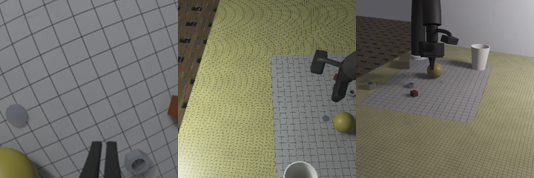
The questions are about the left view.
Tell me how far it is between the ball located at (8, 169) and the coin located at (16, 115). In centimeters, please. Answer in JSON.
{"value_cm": 5.8}
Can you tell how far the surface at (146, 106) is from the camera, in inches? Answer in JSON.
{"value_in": 7.8}
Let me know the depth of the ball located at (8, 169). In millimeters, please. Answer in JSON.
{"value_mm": 144}
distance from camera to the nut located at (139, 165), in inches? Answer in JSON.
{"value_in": 8.1}
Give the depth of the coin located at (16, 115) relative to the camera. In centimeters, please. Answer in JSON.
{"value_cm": 18.6}
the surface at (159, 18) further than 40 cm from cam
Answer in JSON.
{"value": false}
